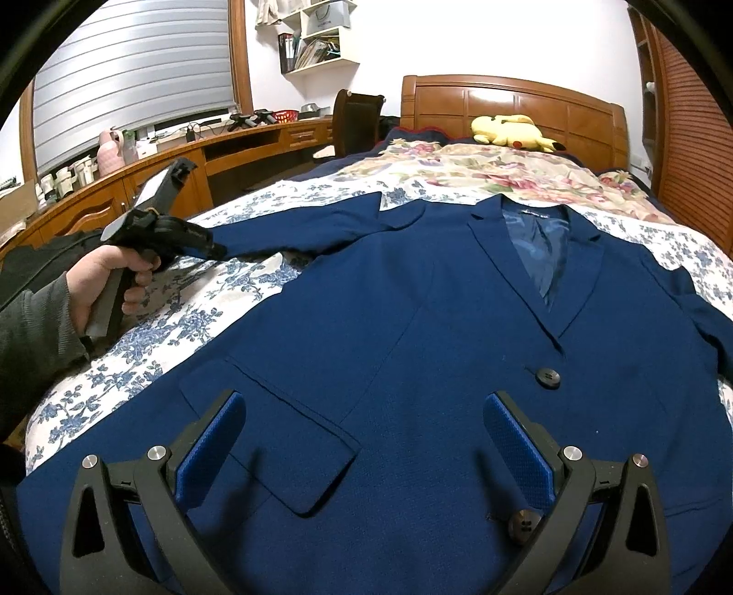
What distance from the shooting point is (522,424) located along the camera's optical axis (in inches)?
3.21

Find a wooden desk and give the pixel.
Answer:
[183,197]

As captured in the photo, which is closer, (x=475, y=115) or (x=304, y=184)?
(x=304, y=184)

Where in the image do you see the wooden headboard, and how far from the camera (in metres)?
[504, 100], 1.188 metres

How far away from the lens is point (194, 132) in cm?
108.9

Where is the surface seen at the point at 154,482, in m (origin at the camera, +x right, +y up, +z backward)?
(-0.057, -0.044, -0.051)

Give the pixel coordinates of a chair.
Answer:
(358, 119)

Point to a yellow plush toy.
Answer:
(509, 133)

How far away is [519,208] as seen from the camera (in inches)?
15.90

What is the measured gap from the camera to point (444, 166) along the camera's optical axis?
0.853 meters

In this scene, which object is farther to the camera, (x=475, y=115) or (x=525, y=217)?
(x=475, y=115)

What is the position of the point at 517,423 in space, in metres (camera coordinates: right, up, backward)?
(0.049, -0.036, -0.083)

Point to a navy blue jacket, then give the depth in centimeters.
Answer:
[412, 343], 18.2 centimeters

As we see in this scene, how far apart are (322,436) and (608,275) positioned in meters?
0.318

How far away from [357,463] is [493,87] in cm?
186.7

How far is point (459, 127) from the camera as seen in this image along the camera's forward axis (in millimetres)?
1366

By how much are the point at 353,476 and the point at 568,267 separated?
0.289 meters

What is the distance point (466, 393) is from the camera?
0.483ft

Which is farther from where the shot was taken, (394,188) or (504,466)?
(394,188)

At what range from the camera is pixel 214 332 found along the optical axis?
8.30 inches

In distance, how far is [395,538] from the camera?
8.8cm

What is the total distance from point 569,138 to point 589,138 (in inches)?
5.38
